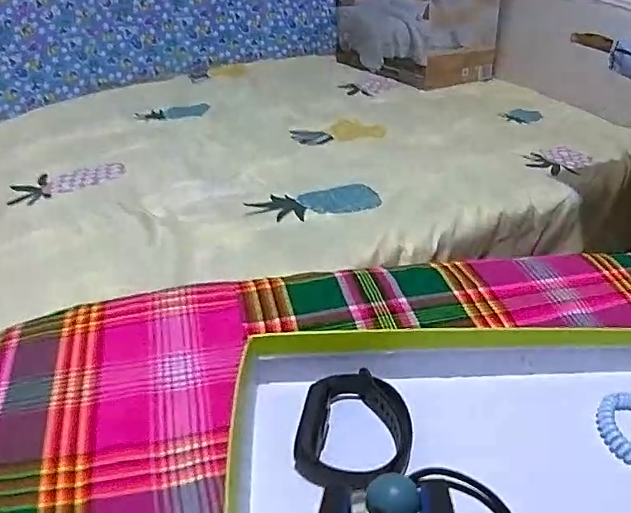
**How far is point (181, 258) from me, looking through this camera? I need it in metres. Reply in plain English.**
Point (181, 258) sits 0.523 m from the camera.

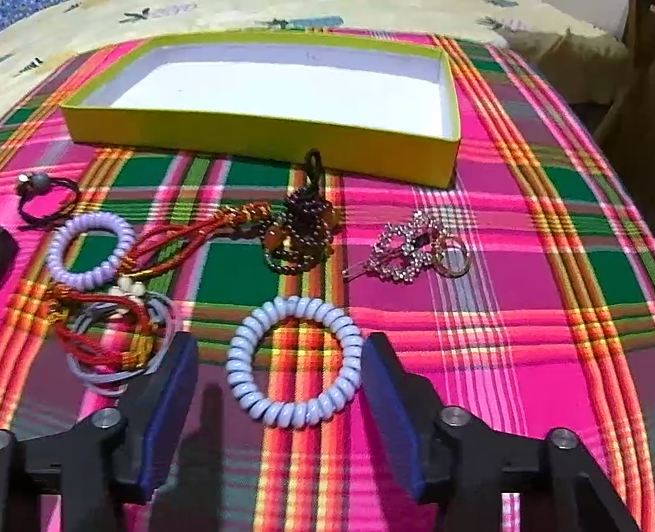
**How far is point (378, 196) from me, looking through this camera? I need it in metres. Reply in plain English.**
Point (378, 196) sits 0.208 m from the camera.

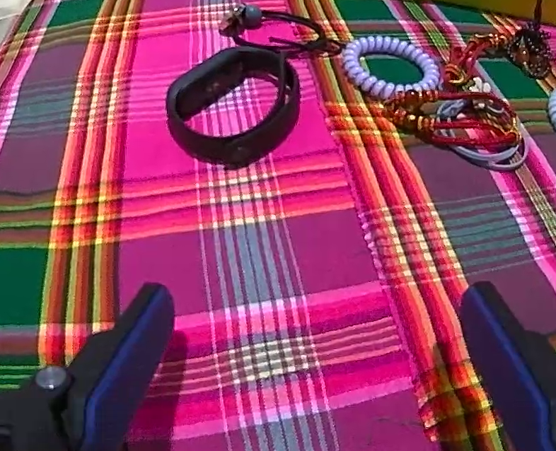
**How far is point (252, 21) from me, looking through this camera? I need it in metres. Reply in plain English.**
Point (252, 21) sits 0.234 m from the camera.

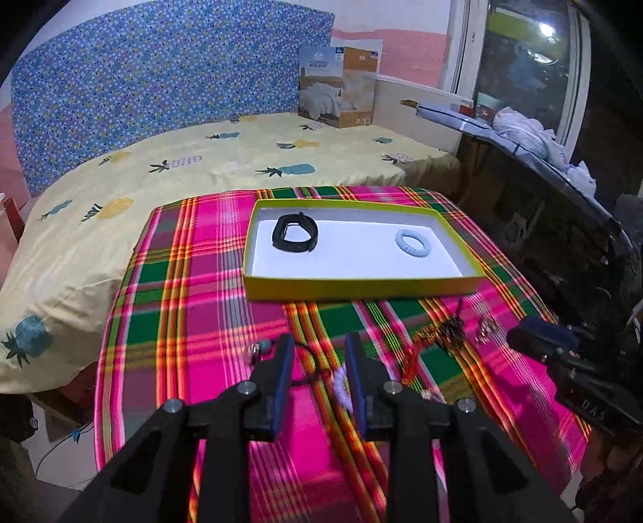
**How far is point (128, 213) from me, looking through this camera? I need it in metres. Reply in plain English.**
Point (128, 213) sits 0.456 m from the camera.

